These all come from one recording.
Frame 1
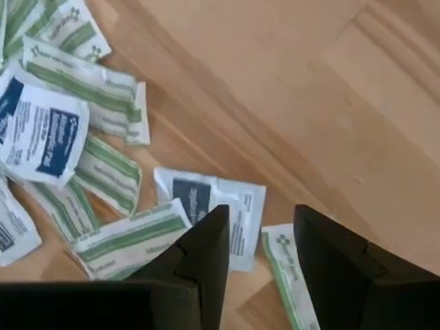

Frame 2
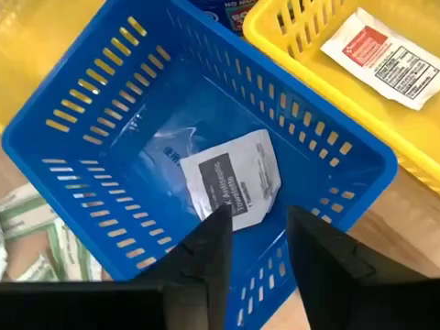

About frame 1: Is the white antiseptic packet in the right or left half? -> left
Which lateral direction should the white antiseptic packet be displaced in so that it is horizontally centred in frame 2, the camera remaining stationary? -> left
